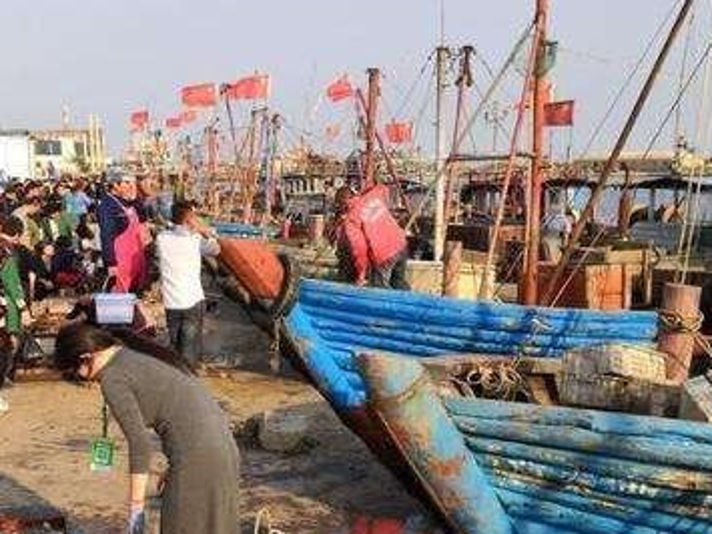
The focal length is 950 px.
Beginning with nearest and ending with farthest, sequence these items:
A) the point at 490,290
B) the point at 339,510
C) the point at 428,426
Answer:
the point at 428,426
the point at 339,510
the point at 490,290

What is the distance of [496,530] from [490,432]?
527mm

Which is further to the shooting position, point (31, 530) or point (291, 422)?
point (291, 422)

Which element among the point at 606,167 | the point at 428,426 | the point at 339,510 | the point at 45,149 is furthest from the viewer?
the point at 45,149

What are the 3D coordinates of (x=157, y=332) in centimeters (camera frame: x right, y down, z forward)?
(-243, 80, 1149)

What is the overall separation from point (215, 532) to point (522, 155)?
20.1 ft

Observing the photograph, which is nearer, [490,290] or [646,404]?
[646,404]

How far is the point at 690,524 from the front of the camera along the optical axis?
4.66m

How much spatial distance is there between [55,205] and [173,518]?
1326 cm

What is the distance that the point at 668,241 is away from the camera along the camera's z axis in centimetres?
1658

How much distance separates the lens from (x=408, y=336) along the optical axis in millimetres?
8282

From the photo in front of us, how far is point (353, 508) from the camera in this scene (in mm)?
6397

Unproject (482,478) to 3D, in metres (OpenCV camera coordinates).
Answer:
(0.64, 1.08, 4.82)

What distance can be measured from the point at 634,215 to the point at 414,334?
16329 mm

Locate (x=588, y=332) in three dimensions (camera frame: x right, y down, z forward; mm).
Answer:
(1897, 536, 7828)

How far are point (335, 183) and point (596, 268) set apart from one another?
2909cm

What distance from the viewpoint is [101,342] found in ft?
12.3

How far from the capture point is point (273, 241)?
16.4 m

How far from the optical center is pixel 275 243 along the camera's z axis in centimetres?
1579

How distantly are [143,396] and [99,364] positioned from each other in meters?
0.22

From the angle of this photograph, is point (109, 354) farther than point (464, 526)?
No

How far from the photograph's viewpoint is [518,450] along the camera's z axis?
476 cm

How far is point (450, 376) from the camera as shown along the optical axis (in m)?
6.28
